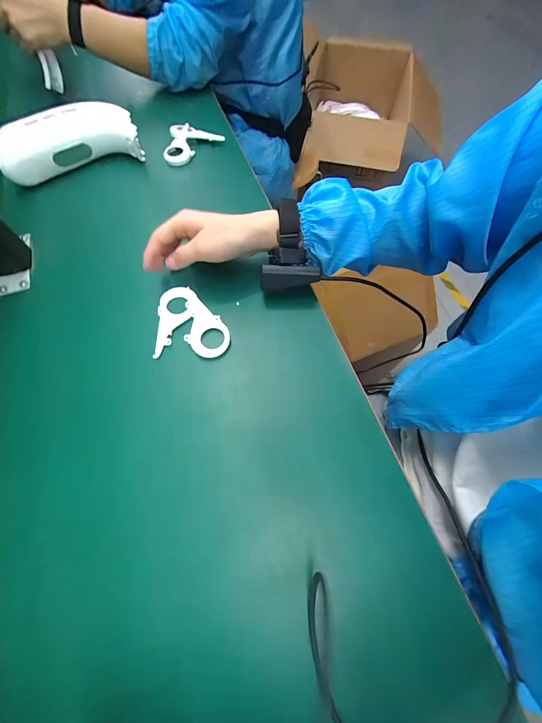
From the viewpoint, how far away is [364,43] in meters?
1.26

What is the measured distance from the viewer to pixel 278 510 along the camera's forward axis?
43.9cm

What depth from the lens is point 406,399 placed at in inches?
11.85

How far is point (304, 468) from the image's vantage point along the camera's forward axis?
0.47 meters

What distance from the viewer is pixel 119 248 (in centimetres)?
61.1

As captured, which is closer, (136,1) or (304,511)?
(304,511)

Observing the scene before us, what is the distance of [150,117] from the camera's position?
0.59 metres

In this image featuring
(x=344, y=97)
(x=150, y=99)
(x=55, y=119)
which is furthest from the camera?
(x=344, y=97)

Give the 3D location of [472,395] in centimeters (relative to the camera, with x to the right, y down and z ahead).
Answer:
(16.6, 2.8, 23.0)

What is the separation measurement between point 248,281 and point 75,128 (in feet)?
1.20

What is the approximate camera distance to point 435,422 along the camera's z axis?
0.28 m

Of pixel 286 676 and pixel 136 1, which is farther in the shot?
pixel 136 1

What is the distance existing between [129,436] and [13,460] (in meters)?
0.14

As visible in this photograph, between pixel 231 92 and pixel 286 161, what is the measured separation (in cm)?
24.2

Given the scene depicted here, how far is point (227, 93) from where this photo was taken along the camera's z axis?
0.64 m

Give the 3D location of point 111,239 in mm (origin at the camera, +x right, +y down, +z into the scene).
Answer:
(-338, -259, 594)

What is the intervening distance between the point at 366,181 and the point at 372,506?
1.37m

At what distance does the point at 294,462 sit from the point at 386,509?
0.15 metres

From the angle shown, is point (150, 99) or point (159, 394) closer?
point (159, 394)

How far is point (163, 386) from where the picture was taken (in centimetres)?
48.2

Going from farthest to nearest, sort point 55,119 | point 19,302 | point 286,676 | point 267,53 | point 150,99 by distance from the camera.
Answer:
point 267,53 > point 150,99 > point 55,119 > point 19,302 > point 286,676

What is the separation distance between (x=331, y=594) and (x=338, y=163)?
135.3 cm

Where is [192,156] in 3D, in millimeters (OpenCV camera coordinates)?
(-133, -347, 473)
